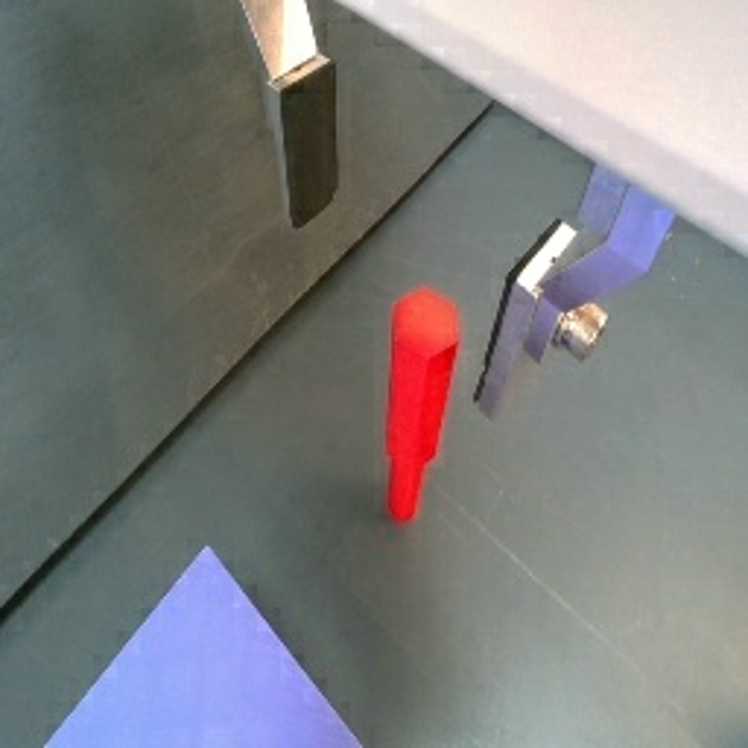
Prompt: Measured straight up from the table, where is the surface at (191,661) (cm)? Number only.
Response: 5

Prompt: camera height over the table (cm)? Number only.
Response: 21

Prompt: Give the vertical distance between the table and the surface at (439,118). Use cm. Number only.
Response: 2

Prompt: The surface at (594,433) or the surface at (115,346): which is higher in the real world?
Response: surface at (115,346)

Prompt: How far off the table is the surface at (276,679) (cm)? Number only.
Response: 5

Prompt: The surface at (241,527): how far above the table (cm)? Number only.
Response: 0

